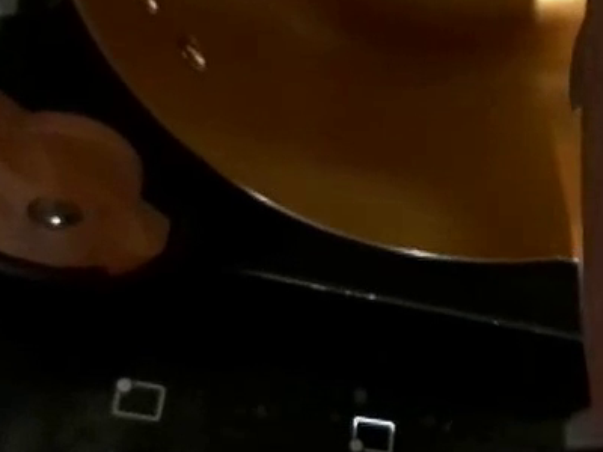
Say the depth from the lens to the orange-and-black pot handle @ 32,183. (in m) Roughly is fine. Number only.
0.29

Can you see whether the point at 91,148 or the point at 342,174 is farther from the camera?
point at 342,174

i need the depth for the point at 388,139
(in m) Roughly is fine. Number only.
0.37

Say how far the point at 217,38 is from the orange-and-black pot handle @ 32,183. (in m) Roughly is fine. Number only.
0.08

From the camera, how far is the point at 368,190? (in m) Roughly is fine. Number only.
0.35

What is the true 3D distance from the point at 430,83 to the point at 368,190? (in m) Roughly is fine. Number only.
0.07

